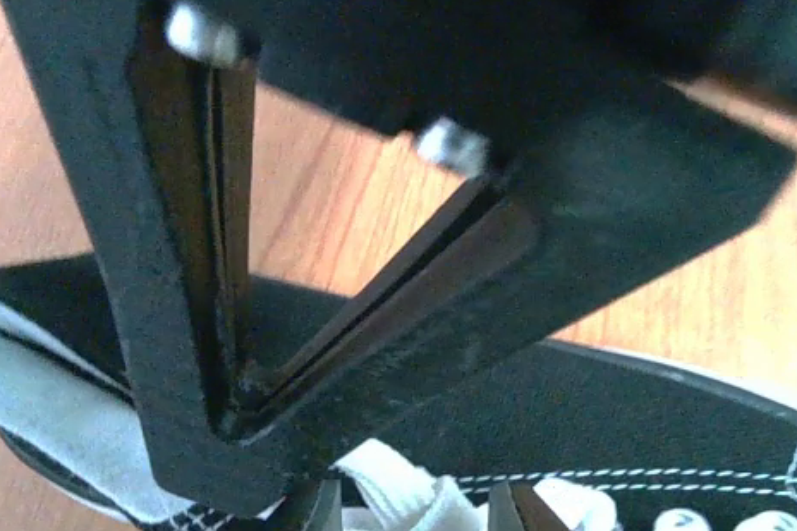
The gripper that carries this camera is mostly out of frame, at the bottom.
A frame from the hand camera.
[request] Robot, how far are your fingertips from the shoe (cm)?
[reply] 7.0
